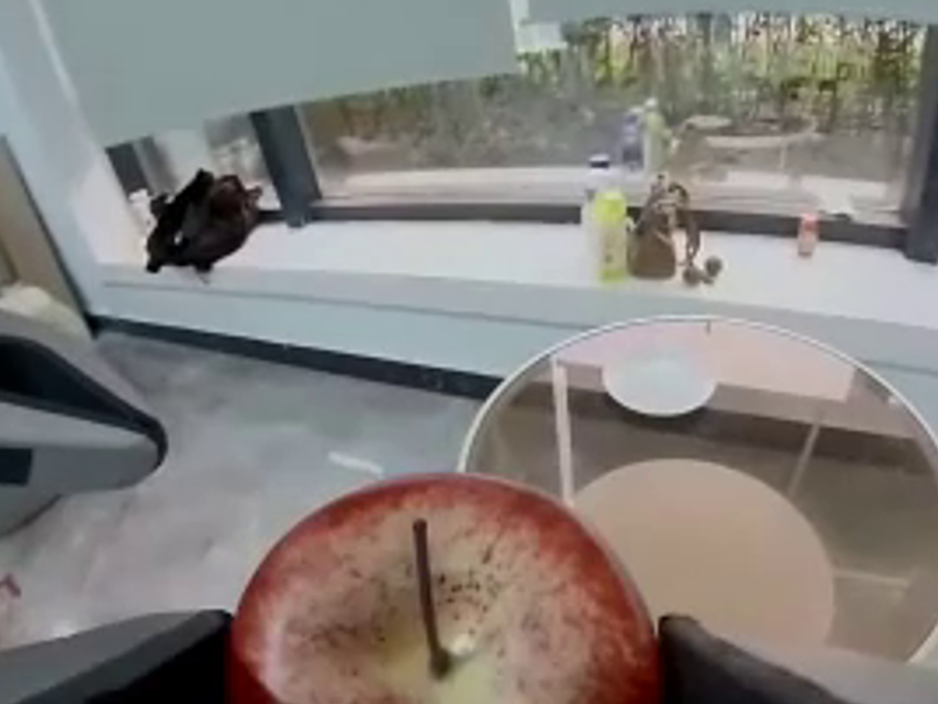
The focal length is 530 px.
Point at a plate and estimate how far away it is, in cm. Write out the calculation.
Location: (656, 380)
Opposite edges: (603, 387), (715, 387)
Apparent size = 715 − 603 = 112 px
Physical size ≈ 16.5 cm
Distance from the camera = focal length × physical size / apparent size = 530 × 16.5 / 112 = 78.1 cm
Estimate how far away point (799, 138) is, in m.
1.087
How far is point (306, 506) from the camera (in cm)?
136.9
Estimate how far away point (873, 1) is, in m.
0.702
